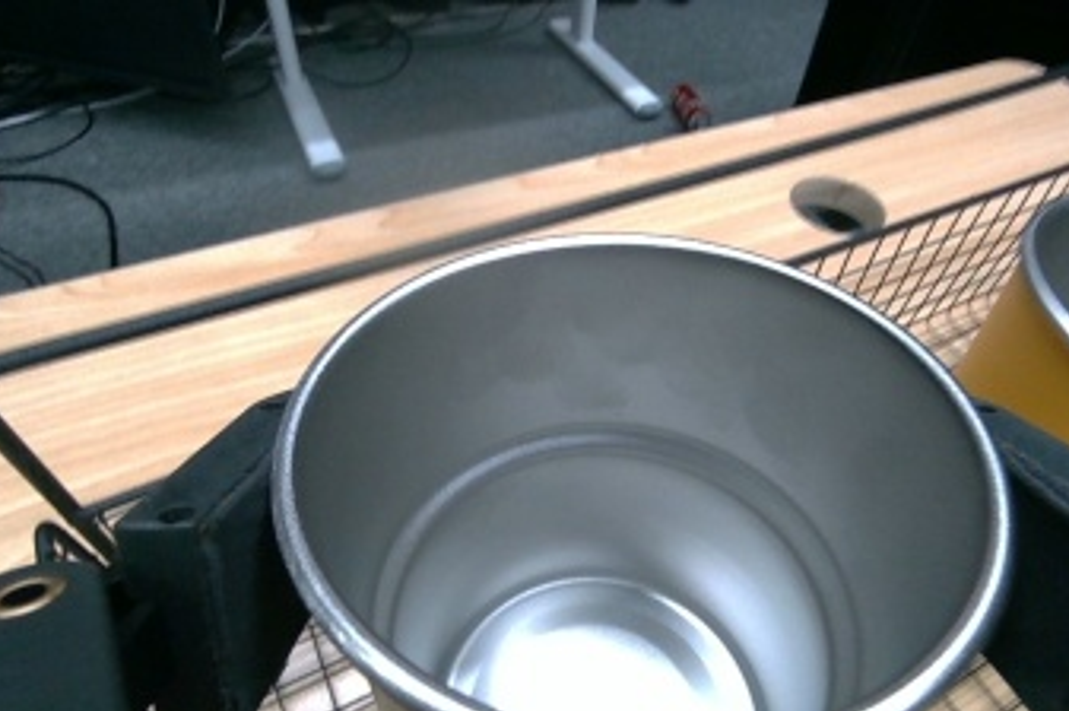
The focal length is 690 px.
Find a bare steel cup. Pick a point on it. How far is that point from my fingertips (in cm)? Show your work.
Where the fingertips would meet: pixel (607, 427), depth: about 11.4 cm
Bare steel cup: pixel (636, 525), depth: about 12.9 cm
Forward = object depth - fingertip depth = 12.9 - 11.4 = 1.5 cm
Right of the fingertips: about 0.7 cm
Down from the fingertips: about 1.9 cm
Total distance = sqrt(forward^2 + right^2 + down^2) = sqrt(1.5^2 + 0.7^2 + 1.9^2) = 2.5 cm
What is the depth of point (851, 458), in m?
0.094
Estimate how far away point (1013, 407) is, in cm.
15.8
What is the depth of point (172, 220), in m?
1.280
